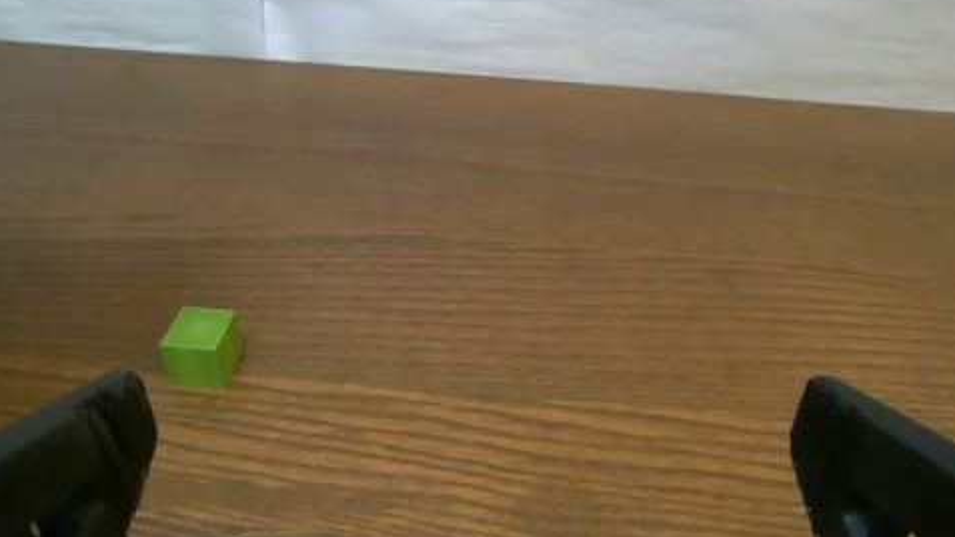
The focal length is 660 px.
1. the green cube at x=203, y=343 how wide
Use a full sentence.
The true width of the green cube at x=203, y=343 is 3.7 cm.
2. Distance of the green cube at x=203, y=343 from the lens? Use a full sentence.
From the lens, the green cube at x=203, y=343 is about 30.2 cm away.
